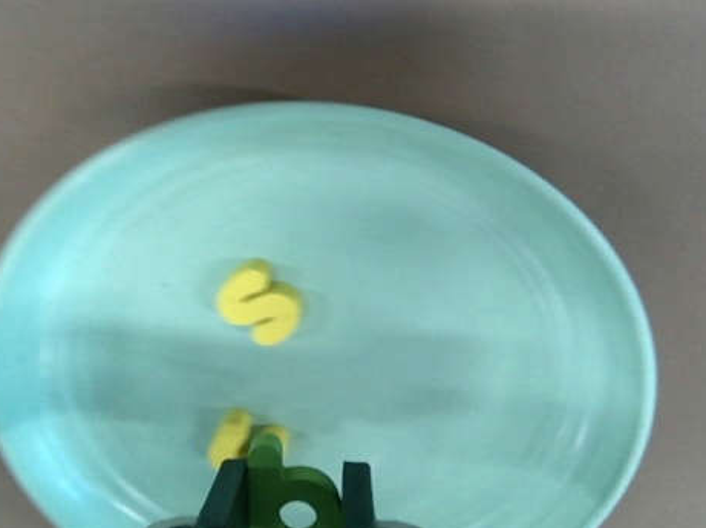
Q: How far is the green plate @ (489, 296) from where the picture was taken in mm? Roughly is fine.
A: 178 millimetres.
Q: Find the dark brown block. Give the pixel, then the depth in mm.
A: Can't see any dark brown block.
